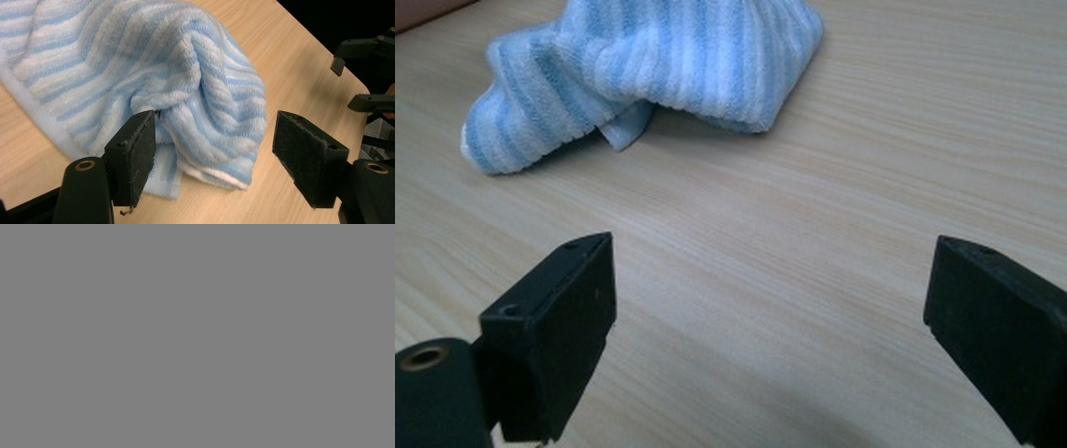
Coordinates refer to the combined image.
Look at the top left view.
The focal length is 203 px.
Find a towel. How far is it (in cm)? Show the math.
Pixel: (140, 60)
Endpoints: (15, 99), (265, 99)
Size in pixels = 265 − 15 = 250 px
Physical size ≈ 20.2 cm
Depth = focal length × physical size / size in pixels = 203 × 20.2 / 250 = 16.4 cm
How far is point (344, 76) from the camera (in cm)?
35.6
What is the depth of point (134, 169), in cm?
7.4
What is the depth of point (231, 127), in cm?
16.1
